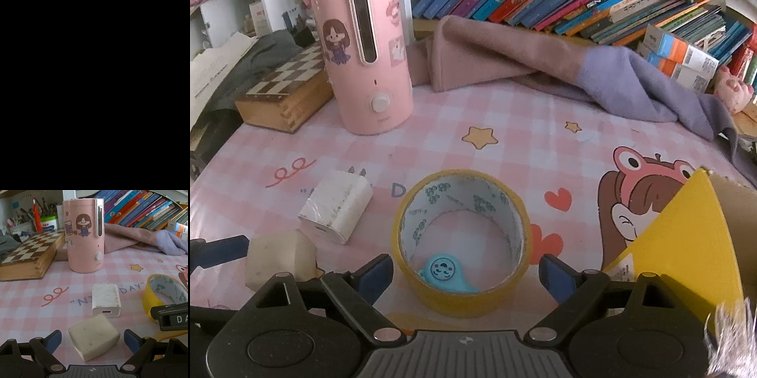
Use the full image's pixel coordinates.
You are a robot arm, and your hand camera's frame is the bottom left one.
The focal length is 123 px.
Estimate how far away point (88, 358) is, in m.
0.136
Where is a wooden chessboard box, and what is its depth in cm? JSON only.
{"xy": [30, 254], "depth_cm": 25.4}
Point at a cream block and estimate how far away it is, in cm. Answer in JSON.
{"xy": [94, 338], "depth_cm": 13.8}
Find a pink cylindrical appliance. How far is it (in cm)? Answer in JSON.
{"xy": [84, 237], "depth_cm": 21.0}
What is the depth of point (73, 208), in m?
0.169
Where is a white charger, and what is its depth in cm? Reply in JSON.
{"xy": [106, 302], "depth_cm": 17.9}
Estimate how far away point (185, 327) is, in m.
0.097
